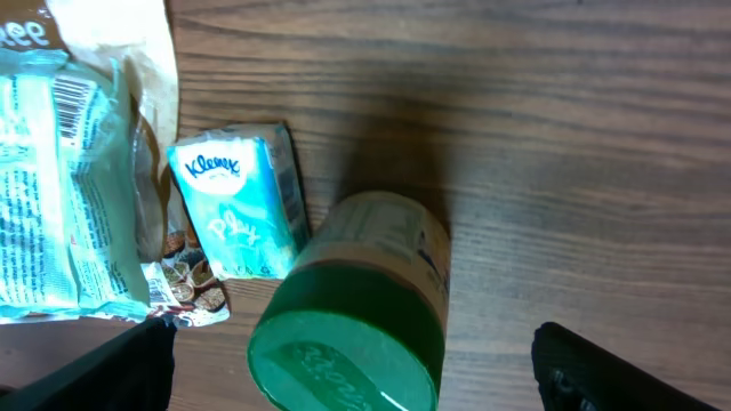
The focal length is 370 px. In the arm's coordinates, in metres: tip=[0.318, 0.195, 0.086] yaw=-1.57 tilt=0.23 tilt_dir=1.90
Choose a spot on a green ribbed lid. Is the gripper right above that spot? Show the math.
Green ribbed lid: at (346, 346)
Going straight down, the gripper lands at: (378, 281)
Offset right in the image ~ -0.007 m
Offset up in the image ~ -0.015 m
Image right, in the arm's axes = (cos(yaw), sin(yaw)) = (cos(-1.57), sin(-1.57)) = (0.001, -1.000)
Image up, in the arm's axes = (-sin(yaw), cos(yaw)) = (1.000, 0.001)
Move = offset right * image right + offset up * image up = -0.007 * (0.001, -1.000) + (-0.015) * (1.000, 0.001) = (-0.015, 0.007) m
New position = tip + move = (0.318, 0.195) + (-0.015, 0.007) = (0.303, 0.202) m
Distance to move = sqrt((-0.015)**2 + 0.007**2) = 0.017 m
Lined up (within 0.02 m)? 0.017 < 0.02, so yes
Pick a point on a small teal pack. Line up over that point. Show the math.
Small teal pack: at (232, 164)
Going straight down, the gripper lands at: (378, 281)
Offset right in the image ~ -0.074 m
Offset up in the image ~ 0.013 m
Image right, in the arm's axes = (cos(yaw), sin(yaw)) = (cos(-1.57), sin(-1.57)) = (0.001, -1.000)
Image up, in the arm's axes = (-sin(yaw), cos(yaw)) = (1.000, 0.001)
Move = offset right * image right + offset up * image up = -0.074 * (0.001, -1.000) + 0.013 * (1.000, 0.001) = (0.013, 0.074) m
New position = tip + move = (0.318, 0.195) + (0.013, 0.074) = (0.331, 0.269) m
Distance to move = sqrt(0.013**2 + 0.074**2) = 0.075 m
Lined up to begin with (within 0.02 m)? 0.075 >= 0.02, so no
